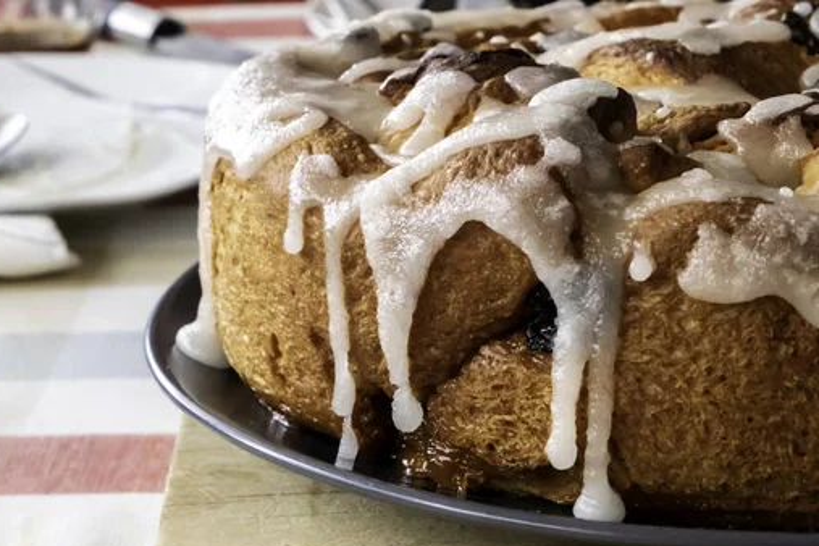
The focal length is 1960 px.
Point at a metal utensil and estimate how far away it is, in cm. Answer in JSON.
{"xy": [99, 96], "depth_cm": 91.8}
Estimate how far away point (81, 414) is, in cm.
63.6
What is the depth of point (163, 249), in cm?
76.3
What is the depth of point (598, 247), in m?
0.52
